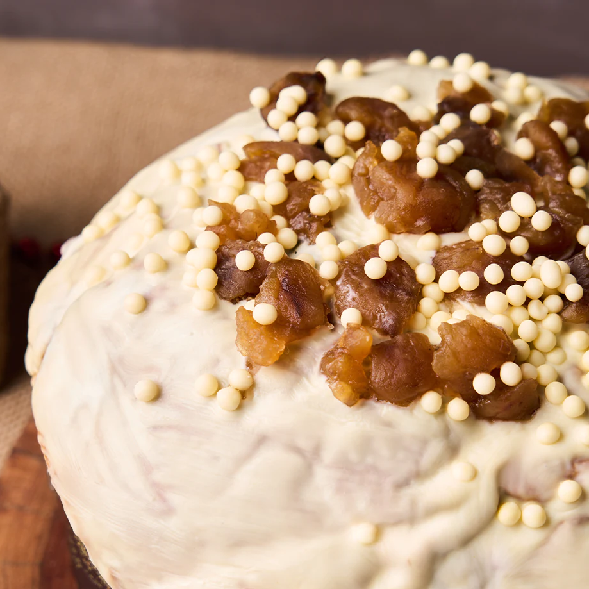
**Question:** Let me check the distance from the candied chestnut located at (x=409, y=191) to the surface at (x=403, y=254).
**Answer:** ~0.016 meters

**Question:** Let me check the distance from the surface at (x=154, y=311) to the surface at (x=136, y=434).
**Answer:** ~0.032 meters

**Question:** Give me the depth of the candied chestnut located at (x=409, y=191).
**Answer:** ~0.374 meters

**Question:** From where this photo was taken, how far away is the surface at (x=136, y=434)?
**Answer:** ~0.366 meters

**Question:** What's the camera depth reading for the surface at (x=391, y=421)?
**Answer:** ~0.356 meters

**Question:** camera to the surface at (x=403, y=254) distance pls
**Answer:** ~0.375 meters

